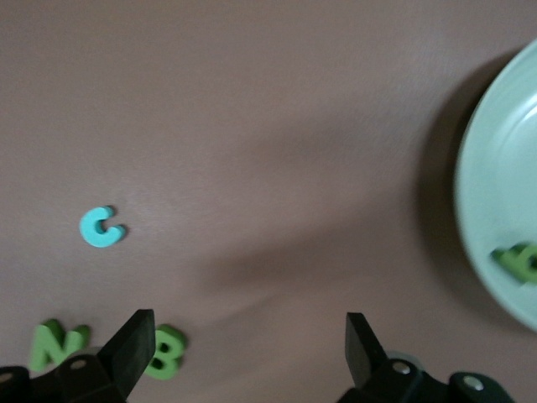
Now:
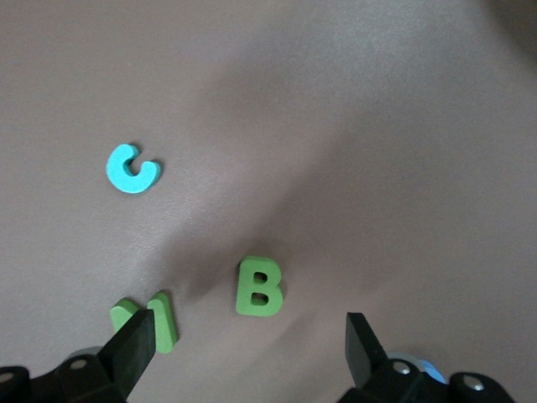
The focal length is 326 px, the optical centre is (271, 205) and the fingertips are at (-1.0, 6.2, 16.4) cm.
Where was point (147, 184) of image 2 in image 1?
[111, 241]
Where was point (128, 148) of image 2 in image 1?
[103, 210]
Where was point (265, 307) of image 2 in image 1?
[163, 371]
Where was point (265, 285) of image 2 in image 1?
[167, 354]
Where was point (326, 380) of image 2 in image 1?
out of view
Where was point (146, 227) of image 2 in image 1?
[100, 273]
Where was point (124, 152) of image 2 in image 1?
[99, 213]
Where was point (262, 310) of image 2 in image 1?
[159, 374]
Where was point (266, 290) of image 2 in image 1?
[166, 359]
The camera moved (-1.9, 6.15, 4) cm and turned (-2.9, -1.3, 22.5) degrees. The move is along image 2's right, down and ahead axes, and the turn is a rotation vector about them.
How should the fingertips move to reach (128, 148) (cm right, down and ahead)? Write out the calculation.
Match in image 1: (103, 210)
Lens distortion: small
Without the rotation = (103, 210) rotated by (2.9, 1.3, -22.5) degrees = (124, 255)
Disparity in y = 255 - 148 = 107 px
Pixels from centre = 255 - 205 = 50 px
Depth = (focal length × move down - pixels from centre × move ahead) / disparity = (326 × 6.15 - 50 × 4) / 107 = (2004.9 - 200) / 107 = 1804.9 / 107 = 16.9 cm
Right of the camera = (x - centre x) × depth / focal length = (128 - 271) × 16.9 / 326 = -7.4 cm
Down from the camera = (y - centre y) × depth / focal length = (148 - 205) × 16.9 / 326 = -3.0 cm
From the fingertips = (right, down, depth) - fingertips = (-7.4, -3.0, 16.9) - (-1.0, 6.2, 16.4) = (-6.4, -9.2, 0.5) cm
Between the fingers? no
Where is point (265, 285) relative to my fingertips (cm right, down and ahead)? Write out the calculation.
Match in image 1: (167, 354)
Lens distortion: small
Without the rotation = (167, 354) rotated by (2.9, 1.3, -22.5) degrees = (237, 360)
Disparity in y = 360 - 285 = 75 px
Pixels from centre = 360 - 205 = 155 px
Depth = (focal length × move down - pixels from centre × move ahead) / disparity = (326 × 6.15 - 155 × 4) / 75 = (2004.9 - 620) / 75 = 1384.9 / 75 = 18.5 cm
Right of the camera = (x - centre x) × depth / focal length = (265 - 271) × 18.5 / 326 = -0.3 cm
Down from the camera = (y - centre y) × depth / focal length = (285 - 205) × 18.5 / 326 = 4.5 cm
From the fingertips = (right, down, depth) - fingertips = (-0.3, 4.5, 18.5) - (-1.0, 6.2, 16.4) = (0.7, -1.7, 2.1) cm
Between the fingers? no
